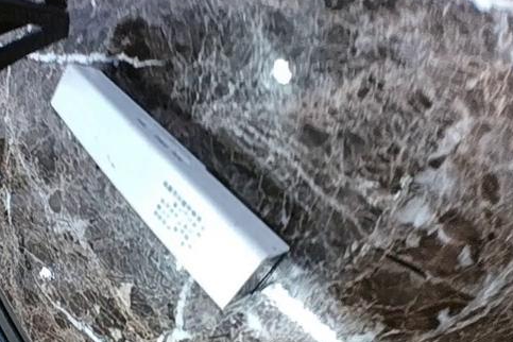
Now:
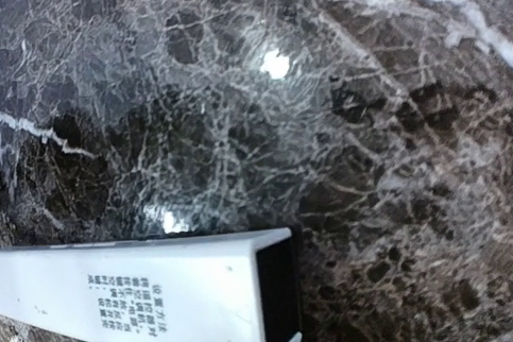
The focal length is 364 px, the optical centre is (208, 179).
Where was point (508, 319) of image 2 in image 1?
[455, 111]
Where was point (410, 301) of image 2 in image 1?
[387, 107]
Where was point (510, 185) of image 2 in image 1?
[436, 31]
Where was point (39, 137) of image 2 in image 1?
[111, 62]
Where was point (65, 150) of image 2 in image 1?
[136, 65]
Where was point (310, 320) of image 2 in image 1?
[324, 133]
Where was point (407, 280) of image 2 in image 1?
[383, 94]
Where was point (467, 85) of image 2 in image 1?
out of view
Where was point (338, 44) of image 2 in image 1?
out of view
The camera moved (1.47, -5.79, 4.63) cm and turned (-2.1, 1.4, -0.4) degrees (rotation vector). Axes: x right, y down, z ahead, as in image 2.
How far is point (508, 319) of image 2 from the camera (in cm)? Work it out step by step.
Match in image 1: (455, 111)
Lens distortion: too large to triangulate
Estimated depth ≈ 5.9 cm
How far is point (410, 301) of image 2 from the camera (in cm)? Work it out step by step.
Match in image 1: (387, 107)
Lens distortion: too large to triangulate
Estimated depth ≈ 7.3 cm
